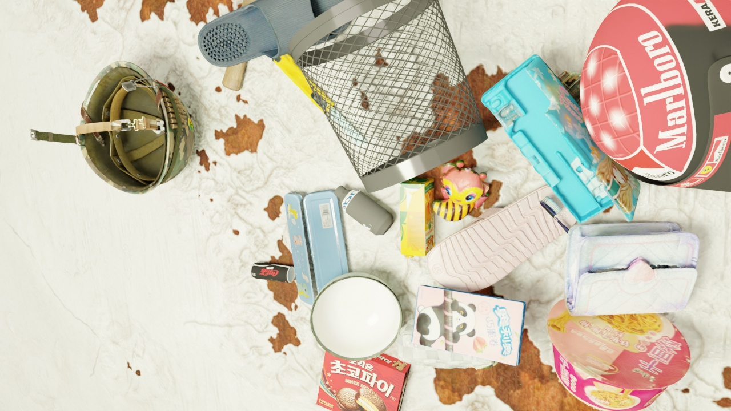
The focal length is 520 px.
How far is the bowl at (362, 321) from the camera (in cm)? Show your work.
Edge pixels: (310, 316), (402, 316)
True span ≈ 15.7 cm
Apparent span = 402 − 310 = 92 px
Depth = focal length × true span / apparent span = 520 × 15.7 / 92 = 88.7 cm
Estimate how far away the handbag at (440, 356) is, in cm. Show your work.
Edge pixels: (403, 325), (487, 367)
True span ≈ 14.9 cm
Apparent span = √((487 − 403)² + (367 − 325)²) = 94 px
Depth = focal length × true span / apparent span = 520 × 14.9 / 94 = 82.4 cm
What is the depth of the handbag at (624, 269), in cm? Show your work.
Edge pixels: (566, 269), (696, 269)
True span ≈ 17.7 cm
Apparent span = 696 − 566 = 130 px
Depth = focal length × true span / apparent span = 520 × 17.7 / 130 = 70.8 cm
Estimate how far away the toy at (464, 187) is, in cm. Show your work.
Edge pixels: (460, 159), (460, 220)
True span ≈ 9.3 cm
Apparent span = 220 − 159 = 61 px
Depth = focal length × true span / apparent span = 520 × 9.3 / 61 = 79.3 cm
